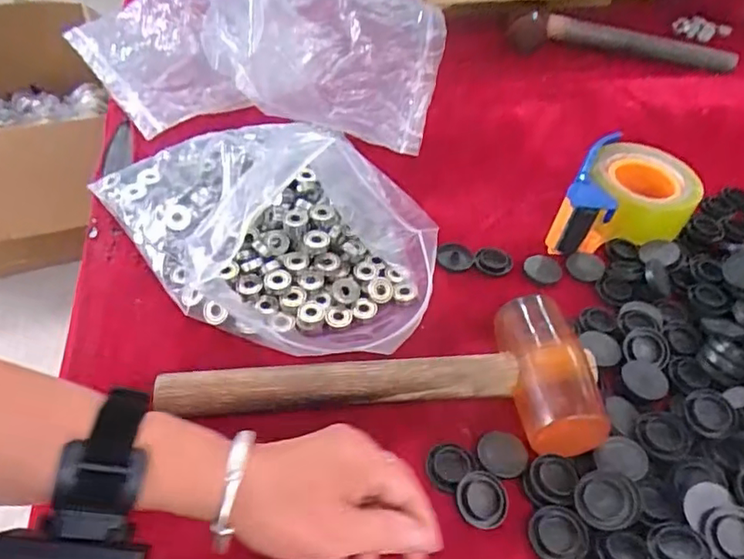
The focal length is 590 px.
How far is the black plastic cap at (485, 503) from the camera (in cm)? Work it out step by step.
Opposite edges: (481, 470), (481, 529)
True size ≈ 3.7 cm
Size in the image = 529 − 470 = 59 px
Distance from the camera = focal length × true size ÷ size in the image = 590 × 3.7 ÷ 59 = 37.0 cm
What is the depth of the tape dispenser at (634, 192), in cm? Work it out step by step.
Opposite edges: (565, 194), (704, 194)
True size ≈ 12.9 cm
Size in the image = 704 − 565 = 139 px
Distance from the camera = focal length × true size ÷ size in the image = 590 × 12.9 ÷ 139 = 54.8 cm
